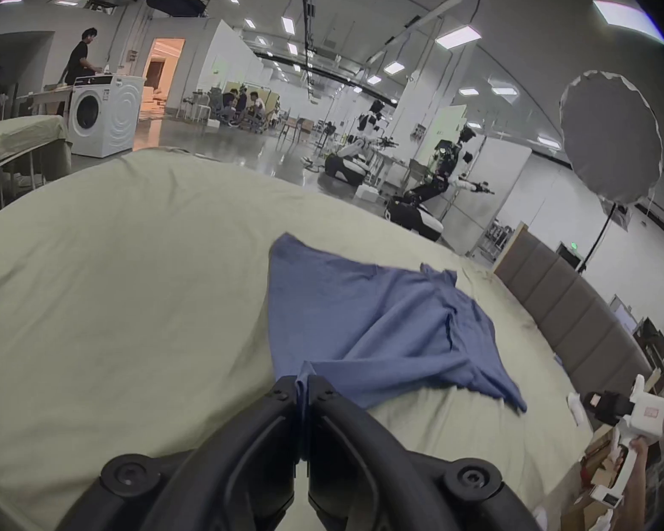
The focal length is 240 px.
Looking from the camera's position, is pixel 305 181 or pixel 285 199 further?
pixel 305 181

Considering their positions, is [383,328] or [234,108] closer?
[383,328]

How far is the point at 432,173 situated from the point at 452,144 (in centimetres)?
44.0

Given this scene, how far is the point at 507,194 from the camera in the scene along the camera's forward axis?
2.387 meters

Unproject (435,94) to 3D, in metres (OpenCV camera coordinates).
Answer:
(2.786, -4.364, 4.879)

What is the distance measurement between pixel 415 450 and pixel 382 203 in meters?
3.825

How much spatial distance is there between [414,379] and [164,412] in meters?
0.320

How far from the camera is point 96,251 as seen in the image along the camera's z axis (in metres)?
0.257

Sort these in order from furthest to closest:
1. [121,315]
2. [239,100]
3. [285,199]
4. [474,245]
[239,100] → [474,245] → [285,199] → [121,315]

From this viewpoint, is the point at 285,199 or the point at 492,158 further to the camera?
the point at 492,158

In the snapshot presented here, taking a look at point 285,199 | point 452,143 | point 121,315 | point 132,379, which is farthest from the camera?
point 452,143

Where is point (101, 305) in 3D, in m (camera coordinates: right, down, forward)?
(-0.285, 0.047, 0.203)

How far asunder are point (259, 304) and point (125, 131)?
2.775 metres

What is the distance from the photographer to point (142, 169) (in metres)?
0.559

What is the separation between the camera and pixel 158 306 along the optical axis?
0.250 m

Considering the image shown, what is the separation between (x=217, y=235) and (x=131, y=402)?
345mm

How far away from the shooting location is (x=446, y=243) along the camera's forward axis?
3372 millimetres

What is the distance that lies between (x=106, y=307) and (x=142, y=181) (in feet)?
1.559

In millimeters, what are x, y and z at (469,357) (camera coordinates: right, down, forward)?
(283, 180, 417)

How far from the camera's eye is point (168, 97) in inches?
181.32

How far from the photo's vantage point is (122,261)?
0.273 m

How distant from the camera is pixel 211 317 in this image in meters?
0.278

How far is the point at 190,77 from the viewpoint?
4.426 m
